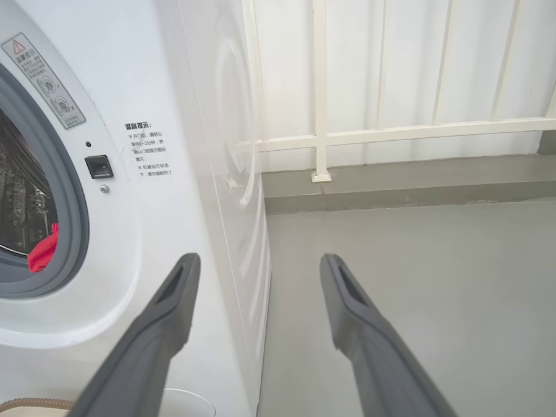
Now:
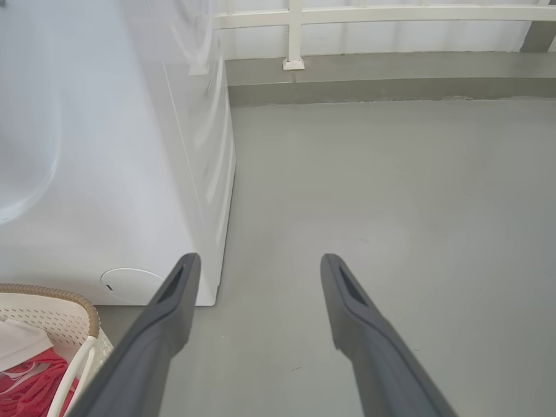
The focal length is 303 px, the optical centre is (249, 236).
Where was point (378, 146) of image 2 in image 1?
[408, 251]
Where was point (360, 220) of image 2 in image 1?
[399, 330]
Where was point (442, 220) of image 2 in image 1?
[485, 331]
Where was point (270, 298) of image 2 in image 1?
out of view
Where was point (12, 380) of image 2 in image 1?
out of view
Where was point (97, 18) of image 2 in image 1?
[181, 207]
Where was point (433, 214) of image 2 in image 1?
[475, 324]
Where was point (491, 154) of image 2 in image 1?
[526, 258]
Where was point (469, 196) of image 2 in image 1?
[510, 303]
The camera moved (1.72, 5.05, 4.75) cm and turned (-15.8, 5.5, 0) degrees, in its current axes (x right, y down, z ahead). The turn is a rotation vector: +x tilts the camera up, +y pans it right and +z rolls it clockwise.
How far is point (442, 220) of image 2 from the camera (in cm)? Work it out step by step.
Same point in image 1: (485, 331)
Lens distortion: too large to triangulate
Depth ≈ 63.7 cm
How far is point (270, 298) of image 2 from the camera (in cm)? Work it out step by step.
Same point in image 1: out of view, so can't triangulate
Depth ≈ 53.9 cm
